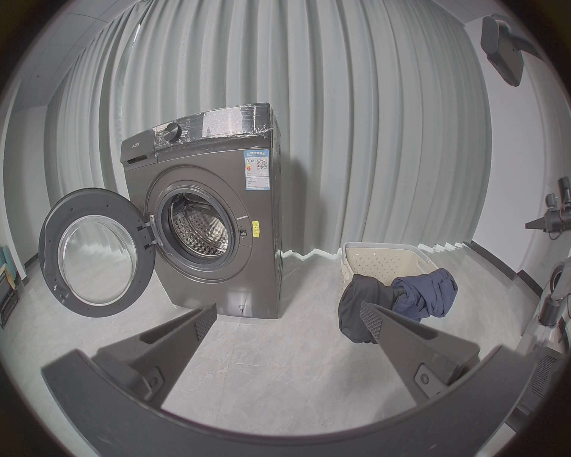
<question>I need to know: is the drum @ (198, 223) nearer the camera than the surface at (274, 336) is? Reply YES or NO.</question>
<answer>NO.</answer>
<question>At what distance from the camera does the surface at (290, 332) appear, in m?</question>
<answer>0.617 m, roughly.</answer>
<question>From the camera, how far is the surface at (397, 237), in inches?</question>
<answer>Roughly 43.8 in from the viewpoint.</answer>
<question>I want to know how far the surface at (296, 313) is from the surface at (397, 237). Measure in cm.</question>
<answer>roughly 102.5 cm</answer>
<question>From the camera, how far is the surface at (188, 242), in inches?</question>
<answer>25.0 in, roughly.</answer>
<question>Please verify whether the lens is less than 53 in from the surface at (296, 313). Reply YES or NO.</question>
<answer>YES.</answer>
